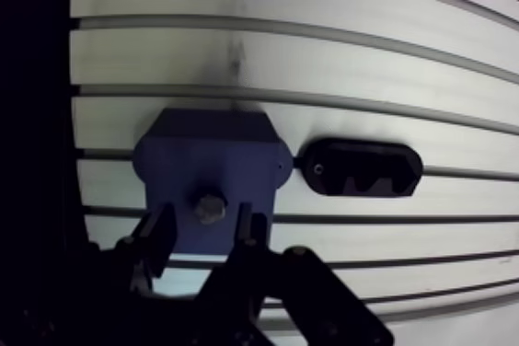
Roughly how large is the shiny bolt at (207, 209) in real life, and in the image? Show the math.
True size ≈ 1.8 cm
Endpoints: (196, 215), (224, 201)
Apparent size = √((224 − 196)² + (215 − 201)²) = 31 px
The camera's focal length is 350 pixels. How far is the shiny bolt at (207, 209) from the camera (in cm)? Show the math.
Distance from the camera = focal length × true size / apparent size = 350 × 1.8 / 31 = 20.3 cm
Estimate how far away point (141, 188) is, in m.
0.27
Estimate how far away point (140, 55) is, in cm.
22.3
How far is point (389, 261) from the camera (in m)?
0.33
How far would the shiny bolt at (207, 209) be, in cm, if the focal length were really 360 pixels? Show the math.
Distance from the camera = focal length × true size / apparent size = 360 × 1.8 / 31 = 20.9 cm
